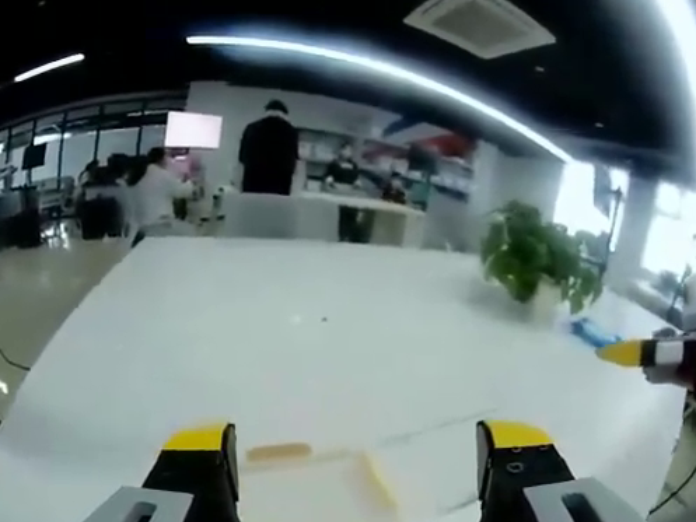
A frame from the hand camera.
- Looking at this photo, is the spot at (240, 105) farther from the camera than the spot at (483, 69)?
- Yes
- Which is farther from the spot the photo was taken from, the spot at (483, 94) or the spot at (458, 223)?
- The spot at (458, 223)
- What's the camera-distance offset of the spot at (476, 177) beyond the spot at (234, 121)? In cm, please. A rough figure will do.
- 82 cm
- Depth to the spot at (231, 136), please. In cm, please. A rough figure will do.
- 333 cm
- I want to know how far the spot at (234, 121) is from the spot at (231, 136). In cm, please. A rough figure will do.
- 21 cm
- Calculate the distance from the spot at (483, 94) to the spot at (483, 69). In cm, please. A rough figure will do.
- 60 cm
